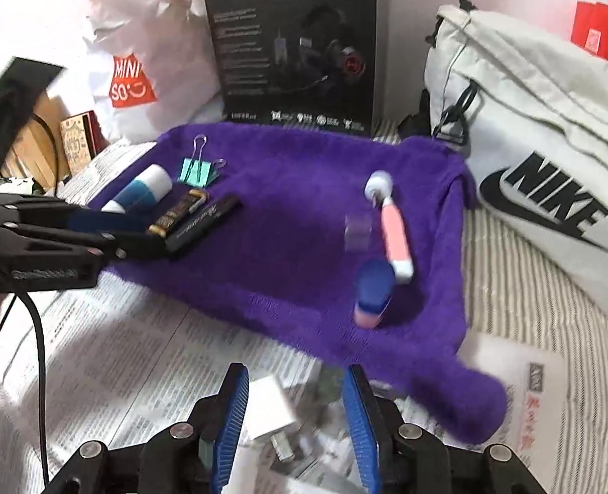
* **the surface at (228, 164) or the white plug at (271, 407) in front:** The white plug at (271, 407)
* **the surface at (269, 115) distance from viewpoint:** 40 cm
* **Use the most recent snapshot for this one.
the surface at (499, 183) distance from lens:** 23 cm
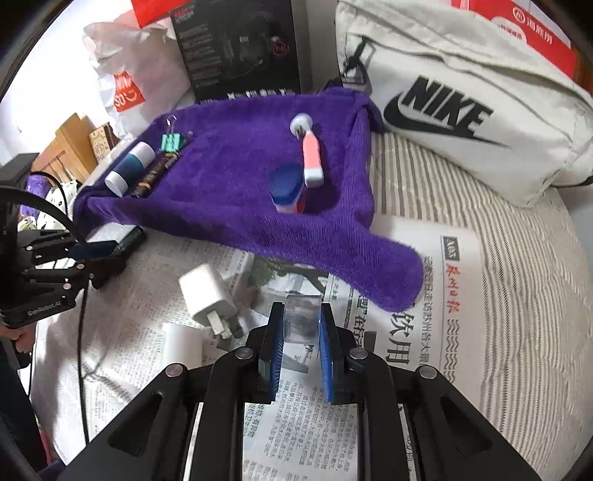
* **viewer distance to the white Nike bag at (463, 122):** 15 cm
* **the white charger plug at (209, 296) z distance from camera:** 12 cm
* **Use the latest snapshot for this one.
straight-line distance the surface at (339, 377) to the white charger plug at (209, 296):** 9 cm
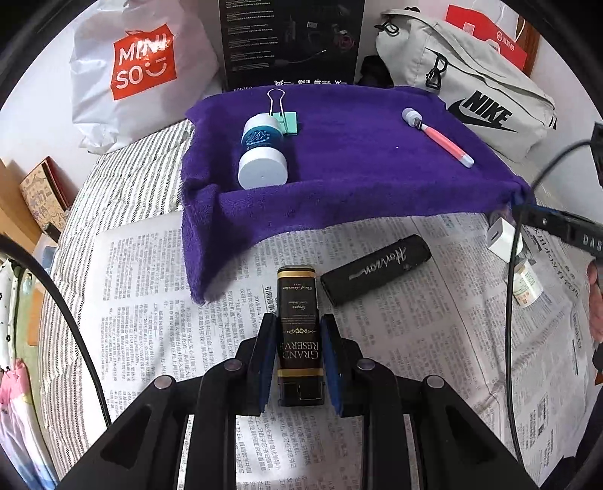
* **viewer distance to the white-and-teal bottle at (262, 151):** 15 cm
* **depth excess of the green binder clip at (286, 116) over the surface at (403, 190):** 7 cm
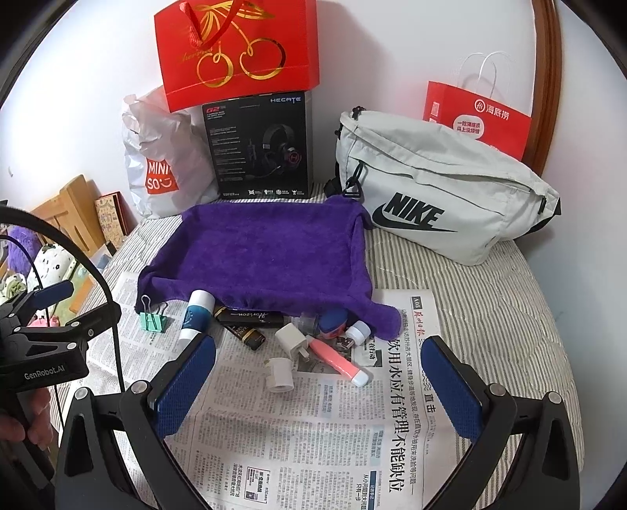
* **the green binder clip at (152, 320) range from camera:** 28 cm
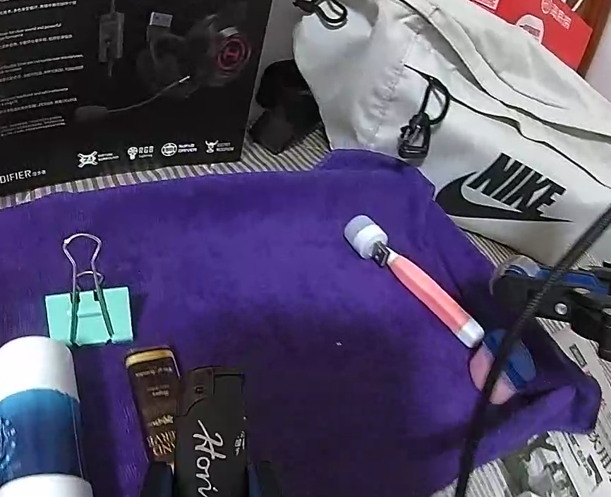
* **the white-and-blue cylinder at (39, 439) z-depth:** 12 cm
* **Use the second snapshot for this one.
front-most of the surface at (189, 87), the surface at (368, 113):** The surface at (368, 113)
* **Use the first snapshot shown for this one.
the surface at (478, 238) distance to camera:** 25 cm
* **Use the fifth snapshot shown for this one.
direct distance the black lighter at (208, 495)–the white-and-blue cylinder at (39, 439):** 7 cm
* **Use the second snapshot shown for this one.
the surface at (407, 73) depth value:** 16 cm
